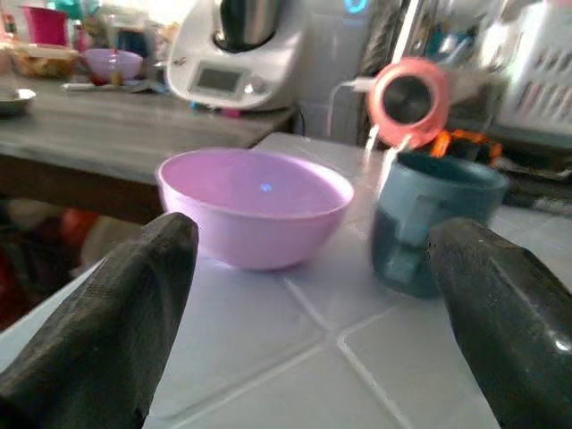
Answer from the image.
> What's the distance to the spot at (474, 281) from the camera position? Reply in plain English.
It's about 0.078 meters away.
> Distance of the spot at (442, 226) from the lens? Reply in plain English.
Maybe 0.096 meters.
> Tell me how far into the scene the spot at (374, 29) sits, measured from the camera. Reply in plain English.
Somewhere near 0.824 meters.
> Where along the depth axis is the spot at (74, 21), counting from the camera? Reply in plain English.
Around 1.040 meters.
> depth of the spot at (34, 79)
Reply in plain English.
It's roughly 0.852 meters from the lens.
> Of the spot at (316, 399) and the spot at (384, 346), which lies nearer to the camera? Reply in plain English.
The spot at (316, 399) is in front.
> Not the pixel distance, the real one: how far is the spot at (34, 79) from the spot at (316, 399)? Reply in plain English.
The distance is about 0.993 meters.
